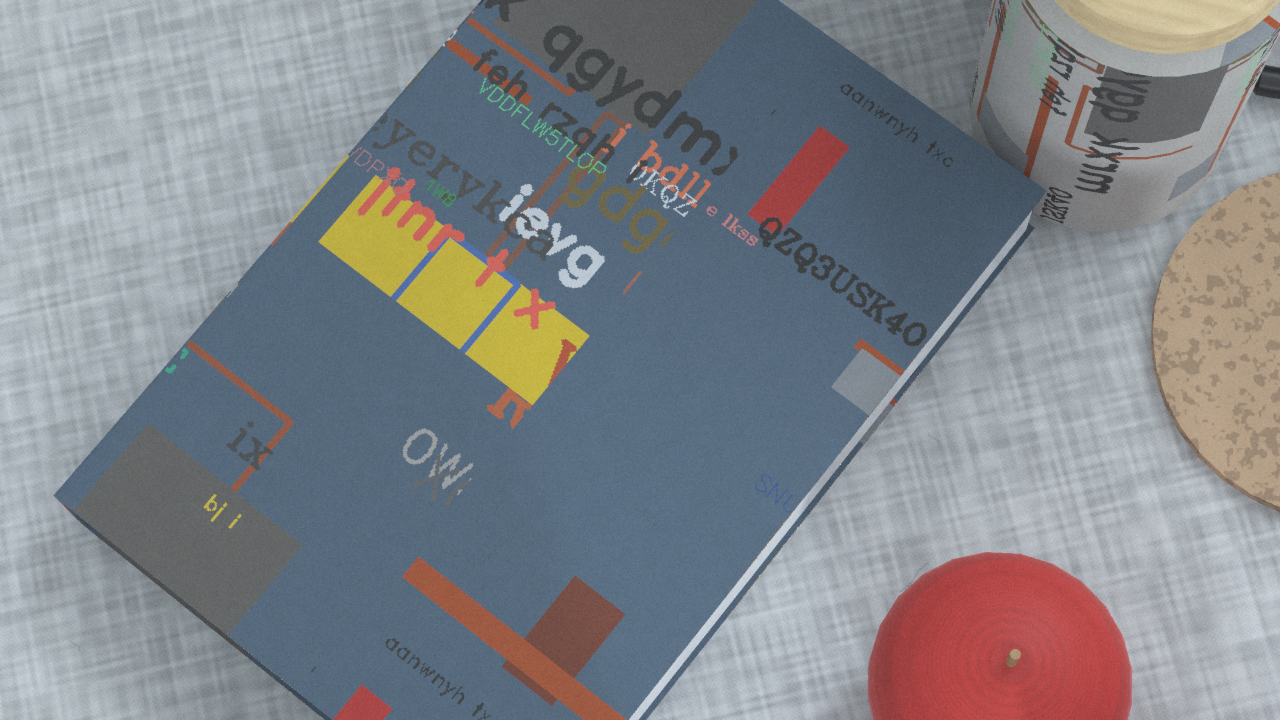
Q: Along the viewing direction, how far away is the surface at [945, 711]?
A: Roughly 669 millimeters
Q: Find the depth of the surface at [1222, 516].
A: Roughly 737 millimeters
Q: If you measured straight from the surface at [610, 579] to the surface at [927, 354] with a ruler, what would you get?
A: Roughly 111 millimeters
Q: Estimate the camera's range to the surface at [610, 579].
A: Roughly 706 millimeters
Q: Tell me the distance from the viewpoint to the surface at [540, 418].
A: Roughly 718 millimeters
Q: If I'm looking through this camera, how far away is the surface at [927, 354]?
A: Roughly 751 millimeters
